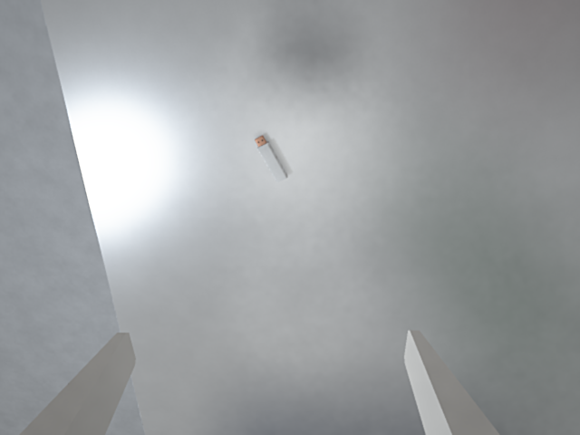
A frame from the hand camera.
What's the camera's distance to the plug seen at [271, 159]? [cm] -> 33.1
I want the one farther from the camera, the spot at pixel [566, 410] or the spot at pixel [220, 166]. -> spot at pixel [566, 410]
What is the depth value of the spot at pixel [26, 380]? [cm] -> 145.8
